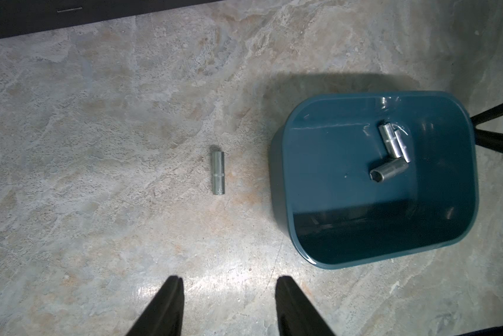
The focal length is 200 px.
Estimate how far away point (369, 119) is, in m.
0.273
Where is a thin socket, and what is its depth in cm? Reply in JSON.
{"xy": [218, 166], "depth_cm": 23.1}
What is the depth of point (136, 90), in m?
0.227
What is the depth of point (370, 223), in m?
0.274
